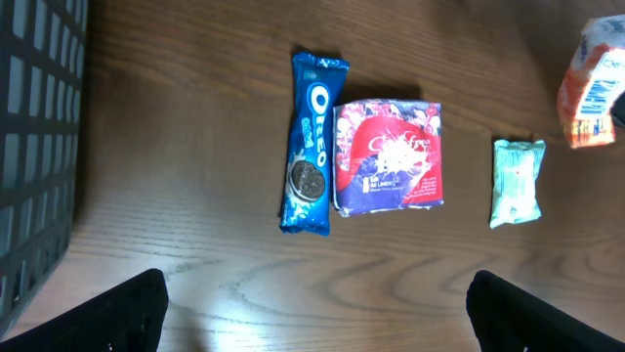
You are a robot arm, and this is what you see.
Prompt: Robot self-check: advance 41 cm in gripper direction; still short of the red-and-purple packet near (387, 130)?
Response: No.

Prompt: From the wrist camera, does the orange-and-white Kleenex tissue pack show up left or right of the gripper?
Response: right

Prompt: From the jaws, how far left or right is the red-and-purple packet in cm?
Response: right by 7.7

